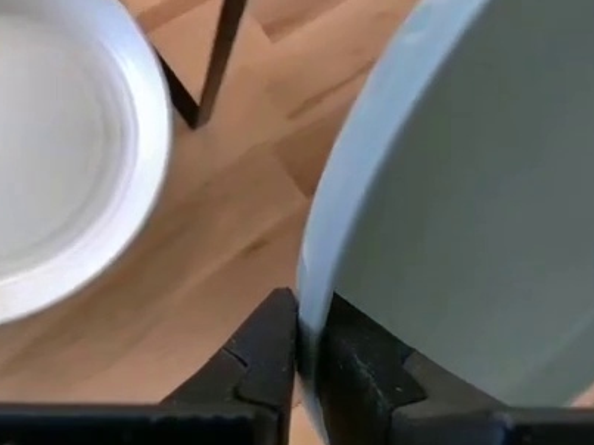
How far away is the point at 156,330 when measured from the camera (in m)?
0.248

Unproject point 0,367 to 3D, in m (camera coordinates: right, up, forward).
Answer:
(-0.144, -0.071, 0.221)

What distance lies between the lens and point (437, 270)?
13.1 centimetres

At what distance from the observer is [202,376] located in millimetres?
65

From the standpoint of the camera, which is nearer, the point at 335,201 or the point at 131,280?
the point at 335,201

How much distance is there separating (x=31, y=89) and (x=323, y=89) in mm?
170

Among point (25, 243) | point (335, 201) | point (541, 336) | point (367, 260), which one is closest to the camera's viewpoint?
point (335, 201)

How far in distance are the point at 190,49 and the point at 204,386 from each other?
259 millimetres

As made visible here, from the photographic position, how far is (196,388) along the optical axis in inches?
2.44

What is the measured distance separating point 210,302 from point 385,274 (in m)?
0.160

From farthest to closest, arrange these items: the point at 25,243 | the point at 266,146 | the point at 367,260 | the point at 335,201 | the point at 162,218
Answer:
the point at 266,146 > the point at 162,218 > the point at 25,243 > the point at 367,260 > the point at 335,201

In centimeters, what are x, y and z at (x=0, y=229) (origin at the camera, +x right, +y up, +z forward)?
(-14.8, -0.3, 22.8)

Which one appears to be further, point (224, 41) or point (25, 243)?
point (25, 243)

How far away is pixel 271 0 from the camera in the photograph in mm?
307

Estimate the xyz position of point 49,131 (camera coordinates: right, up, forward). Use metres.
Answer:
(-0.131, 0.048, 0.244)

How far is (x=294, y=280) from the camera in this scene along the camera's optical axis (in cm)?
27.7

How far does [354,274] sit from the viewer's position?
112mm

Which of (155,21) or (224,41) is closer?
(224,41)

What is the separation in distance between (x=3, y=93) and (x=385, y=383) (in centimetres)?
25.8

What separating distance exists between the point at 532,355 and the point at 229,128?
19.4cm

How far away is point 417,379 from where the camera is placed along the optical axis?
6.6cm

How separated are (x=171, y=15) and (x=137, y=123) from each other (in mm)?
80

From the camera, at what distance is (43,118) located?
0.244 metres
